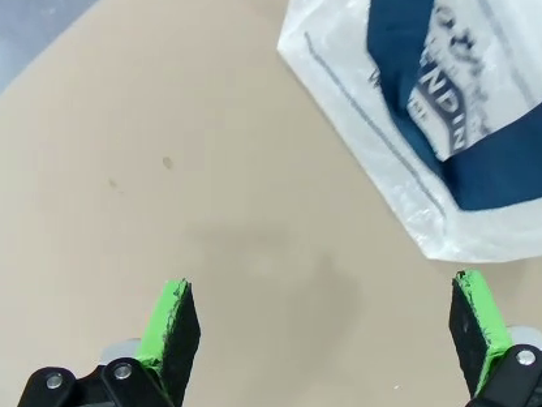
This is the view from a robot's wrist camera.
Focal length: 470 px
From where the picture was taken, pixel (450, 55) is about 23.4 centimetres away.
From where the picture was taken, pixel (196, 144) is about 43.1 centimetres away.
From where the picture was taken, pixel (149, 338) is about 11.9 centimetres away.
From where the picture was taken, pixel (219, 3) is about 43.0 centimetres away.
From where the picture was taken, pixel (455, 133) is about 26.5 centimetres away.
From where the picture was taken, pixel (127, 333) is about 43.9 centimetres away.
